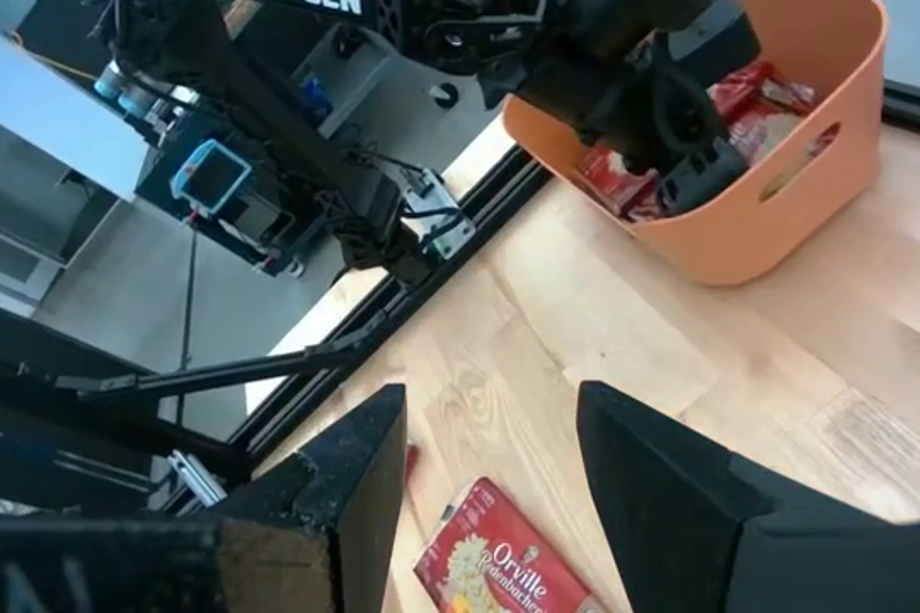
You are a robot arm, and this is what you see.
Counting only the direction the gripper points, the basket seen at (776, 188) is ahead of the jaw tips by 25 cm.
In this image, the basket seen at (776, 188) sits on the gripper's right.
